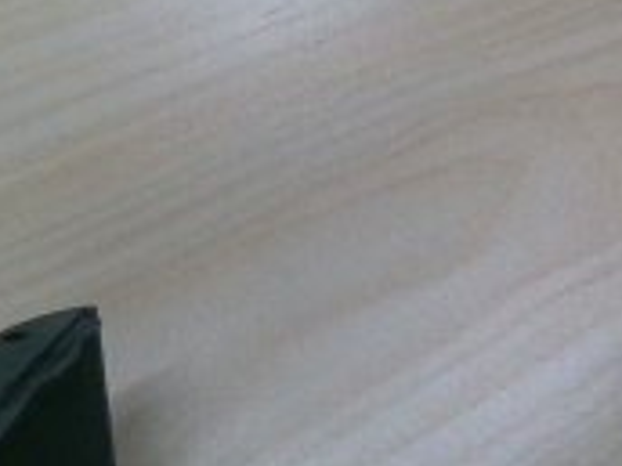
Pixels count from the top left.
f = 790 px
(1) Please report the distance between the lens and the spot at pixel (309, 196).
Solution: roughly 12.6 cm
(2) What's the z-distance of the spot at pixel (56, 55) from the camera?
Solution: roughly 14.5 cm
(3) Is it the case that the spot at pixel (562, 66) lies farther from the camera than the spot at pixel (207, 287)?
Solution: yes
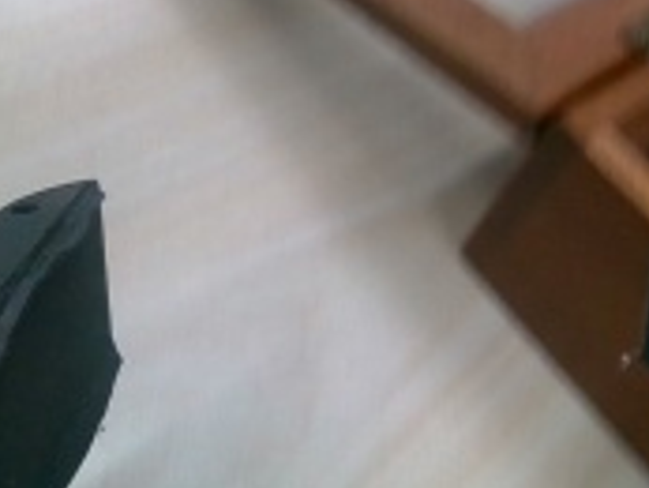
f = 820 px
(4) Please report the distance between the lens and the spot at pixel (230, 313).
Solution: roughly 16.9 cm
(5) What's the z-distance of the spot at pixel (557, 264) from the camera?
Solution: roughly 16.5 cm
(6) Is it the case that the spot at pixel (223, 313) lies farther from the camera than the spot at pixel (467, 182)?
Solution: no
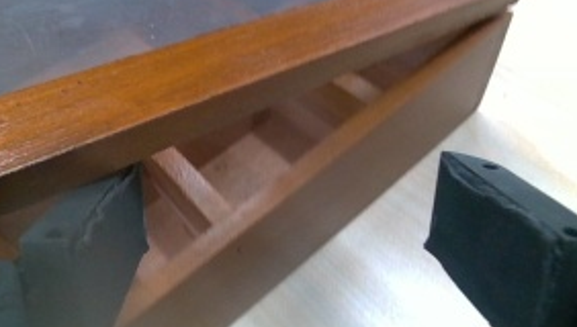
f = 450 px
(7) Please report the distance between the lens and the spot at pixel (273, 319).
Solution: roughly 16.1 cm
(8) What's the z-distance of the spot at pixel (438, 58) from the camera?
Solution: roughly 16.1 cm
(9) Is it the case that the spot at pixel (549, 287) lies farther from the camera than the spot at pixel (551, 5)?
Solution: no
